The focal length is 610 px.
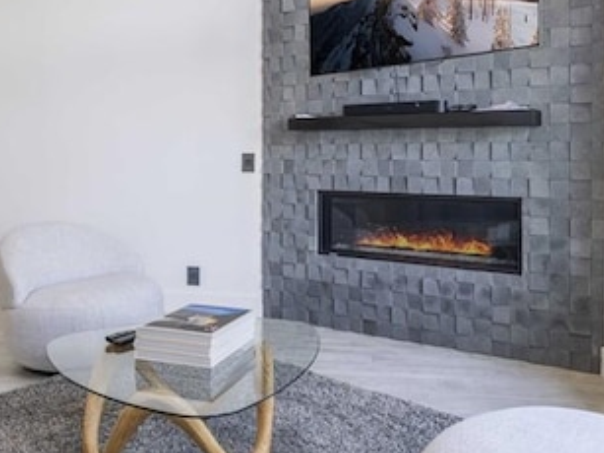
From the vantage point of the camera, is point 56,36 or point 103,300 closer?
point 103,300

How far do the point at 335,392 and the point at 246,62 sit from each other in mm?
2164

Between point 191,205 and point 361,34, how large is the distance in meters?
1.50

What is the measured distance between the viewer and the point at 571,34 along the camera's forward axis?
2850 mm

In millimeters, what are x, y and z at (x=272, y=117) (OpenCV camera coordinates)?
(-189, -685, 3775)

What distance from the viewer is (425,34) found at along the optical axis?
3.30m

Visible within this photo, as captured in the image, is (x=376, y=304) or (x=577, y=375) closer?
(x=577, y=375)

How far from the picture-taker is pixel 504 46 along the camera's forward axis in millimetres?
3040

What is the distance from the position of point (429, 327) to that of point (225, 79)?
1929mm

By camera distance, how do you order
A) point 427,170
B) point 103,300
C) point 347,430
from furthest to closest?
point 427,170 > point 103,300 > point 347,430

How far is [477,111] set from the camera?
118 inches

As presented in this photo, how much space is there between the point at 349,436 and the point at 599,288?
148 centimetres

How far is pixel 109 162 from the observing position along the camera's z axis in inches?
158

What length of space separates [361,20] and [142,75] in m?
1.47

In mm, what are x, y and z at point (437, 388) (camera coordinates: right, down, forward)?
(572, 685, 2721)

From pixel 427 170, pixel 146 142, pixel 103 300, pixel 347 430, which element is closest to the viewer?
pixel 347 430

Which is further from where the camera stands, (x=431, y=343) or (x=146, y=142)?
(x=146, y=142)

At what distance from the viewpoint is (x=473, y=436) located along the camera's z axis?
1.33 m

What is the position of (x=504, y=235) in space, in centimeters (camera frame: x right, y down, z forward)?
(102, 4, 321)

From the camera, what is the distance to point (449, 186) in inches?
129

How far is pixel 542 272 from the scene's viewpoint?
3.07m

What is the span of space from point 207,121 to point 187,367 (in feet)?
7.82

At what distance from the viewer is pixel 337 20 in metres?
3.55
